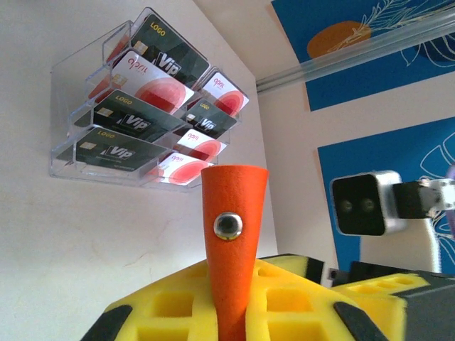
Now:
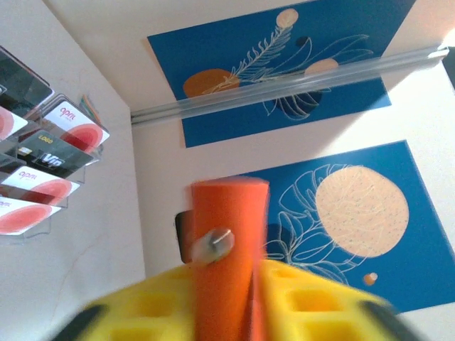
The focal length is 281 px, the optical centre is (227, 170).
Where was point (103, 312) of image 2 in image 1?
on the gripper
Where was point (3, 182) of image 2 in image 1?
[178, 141]
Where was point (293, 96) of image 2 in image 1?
[445, 37]
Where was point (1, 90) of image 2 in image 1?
[178, 68]
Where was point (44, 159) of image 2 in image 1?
[202, 123]
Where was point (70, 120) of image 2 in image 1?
[220, 88]
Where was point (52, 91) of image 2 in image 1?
[209, 65]
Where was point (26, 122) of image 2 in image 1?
[193, 92]
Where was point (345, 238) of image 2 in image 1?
out of view
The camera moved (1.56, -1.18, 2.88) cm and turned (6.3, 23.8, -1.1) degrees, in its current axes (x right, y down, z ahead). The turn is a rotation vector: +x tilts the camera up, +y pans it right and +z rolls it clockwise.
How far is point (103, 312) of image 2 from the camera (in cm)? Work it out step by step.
Match in image 1: it moves with the camera, so can't triangulate
Depth ≈ 6.0 cm
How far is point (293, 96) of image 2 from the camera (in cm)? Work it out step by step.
Match in image 1: (445, 37)
Lens distortion: small
With the camera's turn undone = (445, 37) rotated by (-6.3, -23.8, 1.1) degrees = (294, 96)
Shift in x = 294 − 293 = 1 px, too small to triangulate
Depth ≈ 84.8 cm
